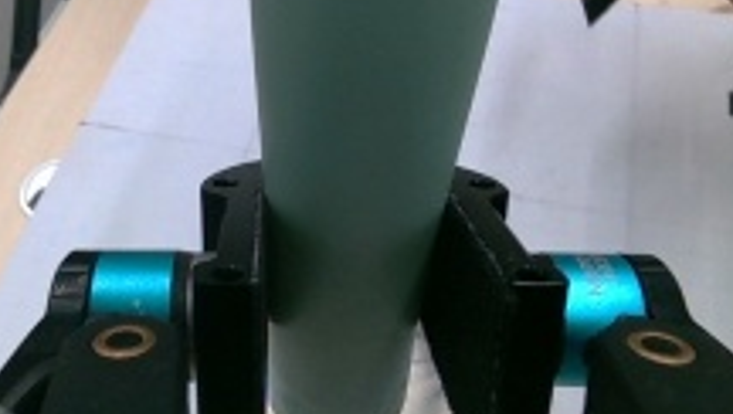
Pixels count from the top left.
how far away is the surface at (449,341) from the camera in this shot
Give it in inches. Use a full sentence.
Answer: The surface at (449,341) has a depth from the camera of 3.8 inches.
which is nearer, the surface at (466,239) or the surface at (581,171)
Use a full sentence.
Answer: Looking at the surface at (466,239) and the surface at (581,171), what sits nearer the lens is the surface at (466,239).
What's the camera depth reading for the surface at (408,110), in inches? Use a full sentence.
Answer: The range from the camera to the surface at (408,110) is 3.1 inches.
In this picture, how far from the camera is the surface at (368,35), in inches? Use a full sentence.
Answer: The camera sees the surface at (368,35) at a depth of 2.8 inches.
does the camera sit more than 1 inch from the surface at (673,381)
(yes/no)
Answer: Yes.
